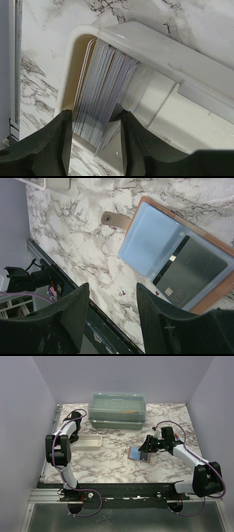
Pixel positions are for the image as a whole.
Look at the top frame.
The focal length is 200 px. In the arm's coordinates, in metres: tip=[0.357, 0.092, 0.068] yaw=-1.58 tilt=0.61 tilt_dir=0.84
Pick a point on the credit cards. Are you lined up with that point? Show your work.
Credit cards: at (99, 85)
Going straight down, the gripper lands at: (97, 115)
Gap right in the image: about 0.008 m
Gap up in the image: about 0.030 m
Image right, in the arm's axes = (cos(yaw), sin(yaw)) = (cos(-1.58), sin(-1.58)) = (-0.009, -1.000)
Image up, in the arm's axes = (-sin(yaw), cos(yaw)) = (1.000, -0.009)
Move = gap right * image right + gap up * image up = 0.008 * (-0.009, -1.000) + 0.030 * (1.000, -0.009) = (0.030, -0.008) m
New position = tip + move = (0.357, 0.092) + (0.030, -0.008) = (0.387, 0.084) m
Distance to move = sqrt(0.030^2 + (-0.008)^2) = 0.031 m
Lined up (within 0.02 m)? 0.031 >= 0.02, so no
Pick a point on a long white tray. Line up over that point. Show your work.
Long white tray: at (186, 67)
Going straight down, the gripper lands at: (97, 115)
Gap right in the image: about 0.055 m
Gap up in the image: about 0.047 m
Image right, in the arm's axes = (cos(yaw), sin(yaw)) = (cos(-1.58), sin(-1.58)) = (-0.009, -1.000)
Image up, in the arm's axes = (-sin(yaw), cos(yaw)) = (1.000, -0.009)
Move = gap right * image right + gap up * image up = 0.055 * (-0.009, -1.000) + 0.047 * (1.000, -0.009) = (0.047, -0.055) m
New position = tip + move = (0.357, 0.092) + (0.047, -0.055) = (0.404, 0.037) m
Distance to move = sqrt(0.047^2 + (-0.055)^2) = 0.072 m
Lined up before moving (within 0.02 m)? 0.072 >= 0.02, so no
